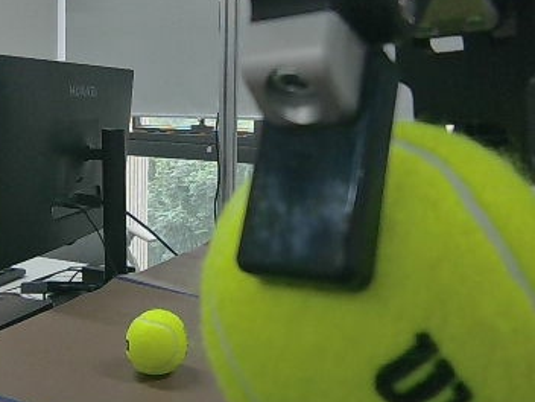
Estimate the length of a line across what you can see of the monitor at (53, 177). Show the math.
Real span ≈ 30.8 cm
Edges: (50, 250), (58, 61)
Span in the image = √((58 − 50)² + (250 − 61)²) = 189 px
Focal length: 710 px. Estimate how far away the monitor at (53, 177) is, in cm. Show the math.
Distance from the camera = focal length × real span ÷ span in the image = 710 × 30.8 ÷ 189 = 115.7 cm
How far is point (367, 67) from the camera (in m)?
0.12
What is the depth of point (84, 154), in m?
1.25
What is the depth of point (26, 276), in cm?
145.0
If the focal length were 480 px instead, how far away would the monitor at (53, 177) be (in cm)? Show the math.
Distance from the camera = focal length × real span ÷ span in the image = 480 × 30.8 ÷ 189 = 78.2 cm
